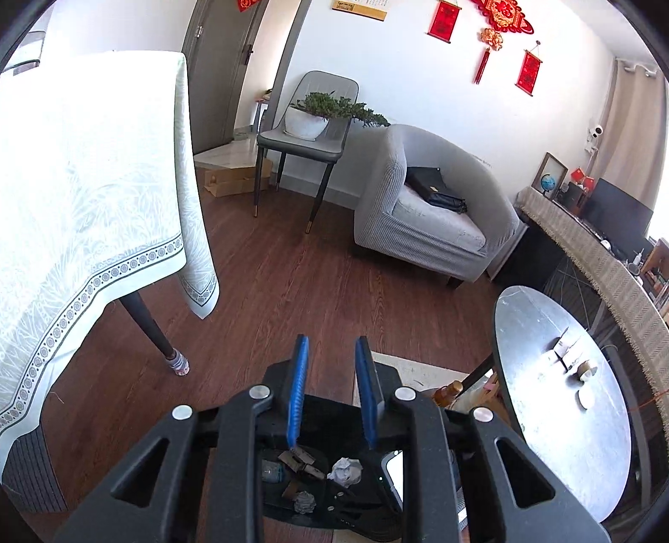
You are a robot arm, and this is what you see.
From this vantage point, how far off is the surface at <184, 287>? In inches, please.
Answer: 15.8 in
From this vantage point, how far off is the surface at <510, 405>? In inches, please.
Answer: 7.8 in
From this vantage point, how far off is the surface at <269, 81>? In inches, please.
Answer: 92.9 in
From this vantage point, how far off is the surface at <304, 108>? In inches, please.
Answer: 40.4 in
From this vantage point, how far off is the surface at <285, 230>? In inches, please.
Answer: 50.7 in
